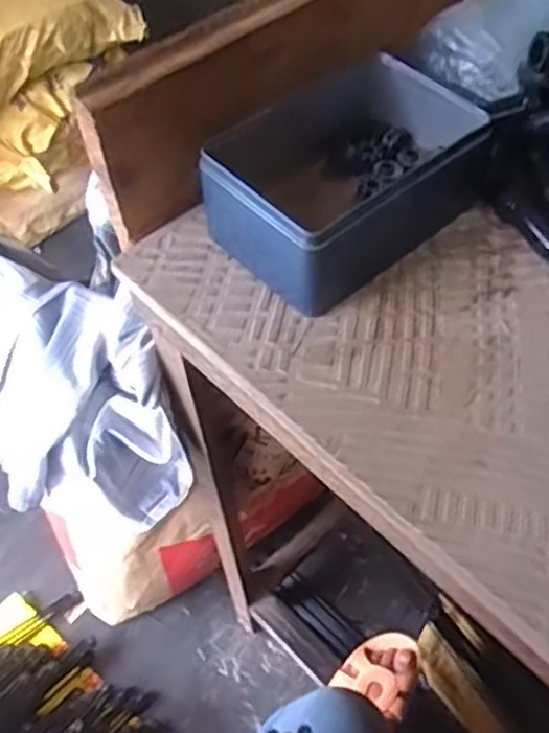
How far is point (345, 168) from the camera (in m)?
0.403
